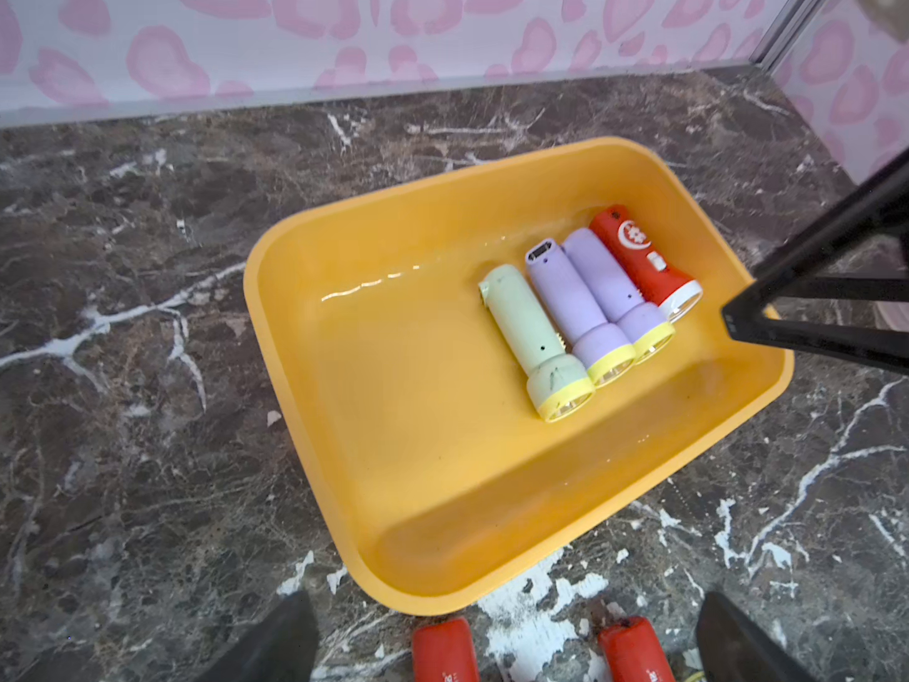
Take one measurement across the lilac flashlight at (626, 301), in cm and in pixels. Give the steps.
Real size ≈ 12.1 cm
Edges: (578, 229), (658, 349)
Size in pixels = sqrt((658 - 578)^2 + (349 - 229)^2) = 144 px
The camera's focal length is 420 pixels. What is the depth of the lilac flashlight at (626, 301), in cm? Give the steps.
Distance from the camera = focal length * real size / size in pixels = 420 * 12.1 / 144 = 35.3 cm
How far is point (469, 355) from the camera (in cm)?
33.8
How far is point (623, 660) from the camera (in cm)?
25.7
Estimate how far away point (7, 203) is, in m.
0.311
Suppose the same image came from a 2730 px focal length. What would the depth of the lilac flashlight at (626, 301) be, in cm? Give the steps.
Distance from the camera = focal length * real size / size in pixels = 2730 * 12.1 / 144 = 229.4 cm
